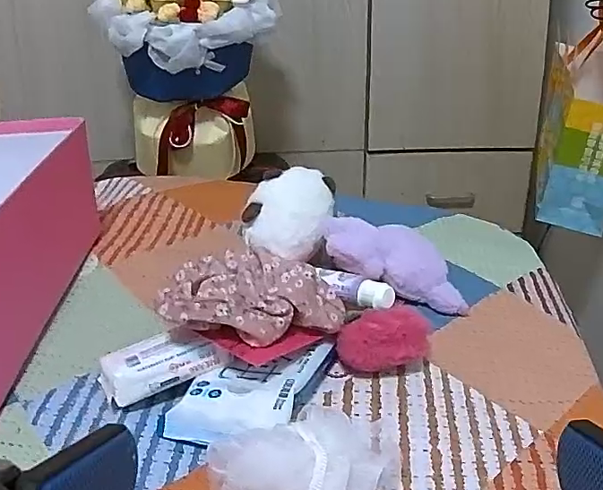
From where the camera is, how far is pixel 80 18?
1109 millimetres

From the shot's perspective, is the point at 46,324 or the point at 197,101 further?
the point at 197,101

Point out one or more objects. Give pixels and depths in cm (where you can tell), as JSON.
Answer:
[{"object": "white mesh puff", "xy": [305, 476]}, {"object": "panda plush", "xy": [292, 207], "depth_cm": 52.5}, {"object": "patchwork table", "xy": [516, 355], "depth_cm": 45.3}]

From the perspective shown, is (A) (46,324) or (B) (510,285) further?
(B) (510,285)

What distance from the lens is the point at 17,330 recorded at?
0.419 m

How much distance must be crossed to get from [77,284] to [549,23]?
41.82 inches

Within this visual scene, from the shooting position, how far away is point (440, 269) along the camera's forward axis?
51.0 cm

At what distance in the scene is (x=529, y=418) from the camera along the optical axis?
0.393 metres

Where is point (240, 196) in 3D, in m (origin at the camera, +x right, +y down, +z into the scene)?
(-0.064, -0.051, 0.703)

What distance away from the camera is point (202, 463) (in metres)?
0.360

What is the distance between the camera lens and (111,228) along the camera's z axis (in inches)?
24.50

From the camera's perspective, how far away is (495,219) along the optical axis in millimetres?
1366

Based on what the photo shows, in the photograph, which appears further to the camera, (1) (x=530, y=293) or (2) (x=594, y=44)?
(2) (x=594, y=44)

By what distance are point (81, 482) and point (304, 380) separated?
0.975 feet

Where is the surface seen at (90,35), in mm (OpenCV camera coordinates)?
(-382, -379, 1126)

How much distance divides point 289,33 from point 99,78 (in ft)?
1.163

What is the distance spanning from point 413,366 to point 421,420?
0.056 m

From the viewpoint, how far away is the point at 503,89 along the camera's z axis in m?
1.230
